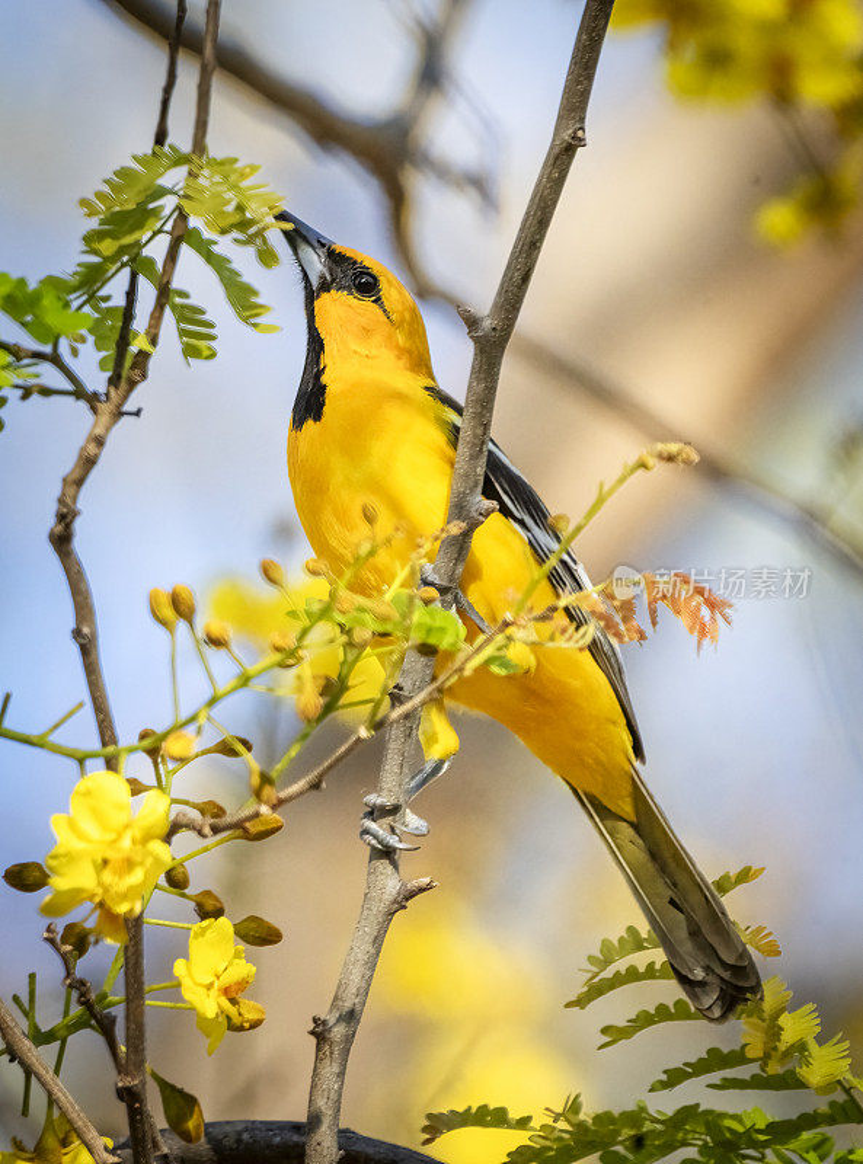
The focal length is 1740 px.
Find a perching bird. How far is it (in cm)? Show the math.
Position in the image: (406, 488)
Opposite edges: (284, 214), (738, 1000)
Size in the image = √((738 - 284)² + (1000 - 214)²) = 908 px
True size ≈ 19.3 cm
Distance from the camera = focal length × true size / size in the image = 1740 × 19.3 / 908 = 37.0 cm
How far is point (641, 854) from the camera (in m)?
0.39
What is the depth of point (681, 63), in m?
0.48
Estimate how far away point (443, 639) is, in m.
0.25
